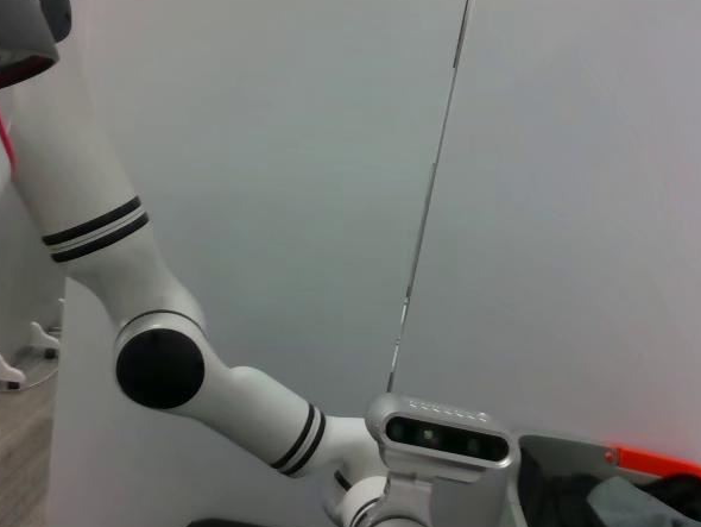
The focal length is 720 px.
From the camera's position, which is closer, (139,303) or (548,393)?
(139,303)

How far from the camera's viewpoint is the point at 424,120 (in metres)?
0.79

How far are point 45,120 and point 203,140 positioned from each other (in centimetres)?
33.6

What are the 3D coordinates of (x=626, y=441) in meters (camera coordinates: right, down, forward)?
(0.324, 0.209, 0.852)

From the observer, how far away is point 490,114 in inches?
30.74

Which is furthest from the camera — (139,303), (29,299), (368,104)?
(29,299)

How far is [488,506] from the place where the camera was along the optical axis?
0.87 m

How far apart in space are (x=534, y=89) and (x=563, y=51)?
4.9 centimetres

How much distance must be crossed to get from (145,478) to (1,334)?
5.480 ft

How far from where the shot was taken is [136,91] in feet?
2.61

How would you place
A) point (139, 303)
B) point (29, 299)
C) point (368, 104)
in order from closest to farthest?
point (139, 303) → point (368, 104) → point (29, 299)

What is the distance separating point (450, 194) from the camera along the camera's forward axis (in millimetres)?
799

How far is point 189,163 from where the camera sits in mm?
809

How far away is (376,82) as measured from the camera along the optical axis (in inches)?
30.72

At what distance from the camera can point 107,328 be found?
2.801ft

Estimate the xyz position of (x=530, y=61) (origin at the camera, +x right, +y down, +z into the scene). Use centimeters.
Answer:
(19.2, -21.5, 77.0)

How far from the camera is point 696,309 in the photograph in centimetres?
81.5

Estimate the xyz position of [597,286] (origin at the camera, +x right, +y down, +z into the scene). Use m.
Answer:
(0.277, 0.025, 0.813)

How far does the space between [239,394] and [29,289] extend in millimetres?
2146

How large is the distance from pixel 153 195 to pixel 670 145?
1.875ft

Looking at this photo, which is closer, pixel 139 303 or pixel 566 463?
pixel 139 303

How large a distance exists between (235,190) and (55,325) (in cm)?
208.9
